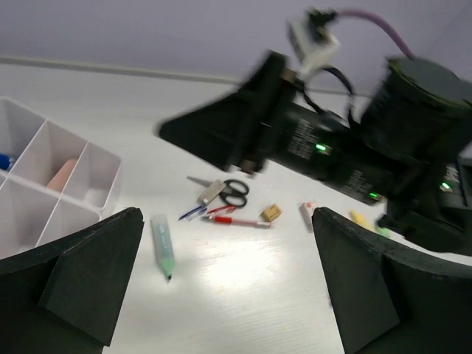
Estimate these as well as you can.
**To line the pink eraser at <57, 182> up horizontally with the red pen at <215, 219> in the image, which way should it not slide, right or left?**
left

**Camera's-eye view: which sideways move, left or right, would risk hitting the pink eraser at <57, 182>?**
left

